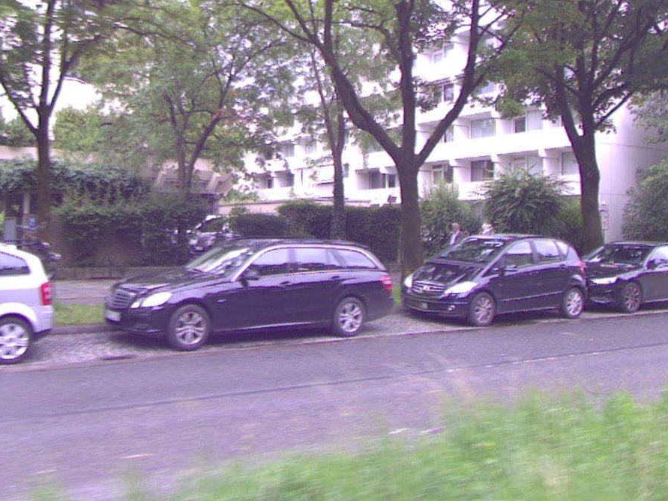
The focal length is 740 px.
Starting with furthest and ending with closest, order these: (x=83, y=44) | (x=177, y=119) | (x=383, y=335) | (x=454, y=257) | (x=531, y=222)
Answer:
(x=531, y=222) > (x=177, y=119) > (x=454, y=257) > (x=83, y=44) > (x=383, y=335)

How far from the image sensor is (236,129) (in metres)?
24.0

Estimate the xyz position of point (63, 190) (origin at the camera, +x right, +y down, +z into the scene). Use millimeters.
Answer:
(-7376, -1562, 19309)

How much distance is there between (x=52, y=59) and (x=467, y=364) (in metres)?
10.7

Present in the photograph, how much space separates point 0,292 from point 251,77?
646 inches

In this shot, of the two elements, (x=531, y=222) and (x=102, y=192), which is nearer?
(x=102, y=192)

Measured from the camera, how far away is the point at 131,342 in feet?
33.4

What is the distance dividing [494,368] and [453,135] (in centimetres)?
4272

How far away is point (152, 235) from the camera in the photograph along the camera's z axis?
67.7 ft

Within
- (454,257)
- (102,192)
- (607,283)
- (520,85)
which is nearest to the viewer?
(454,257)

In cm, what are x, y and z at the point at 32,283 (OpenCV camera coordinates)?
(-382, 41, 895)

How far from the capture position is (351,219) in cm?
2601

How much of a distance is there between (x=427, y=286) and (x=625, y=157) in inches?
1299

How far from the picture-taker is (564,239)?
33125mm

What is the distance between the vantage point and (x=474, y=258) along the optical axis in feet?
45.7

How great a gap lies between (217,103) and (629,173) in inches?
1177

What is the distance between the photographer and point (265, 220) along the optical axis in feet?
74.6

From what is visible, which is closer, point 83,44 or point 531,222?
point 83,44

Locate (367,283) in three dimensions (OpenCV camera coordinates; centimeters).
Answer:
(51, 52, 1232)

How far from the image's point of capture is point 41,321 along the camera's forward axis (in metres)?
9.10

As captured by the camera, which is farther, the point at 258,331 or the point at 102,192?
the point at 102,192

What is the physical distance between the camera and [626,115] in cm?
4336

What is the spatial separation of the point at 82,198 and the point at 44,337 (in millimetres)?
10000
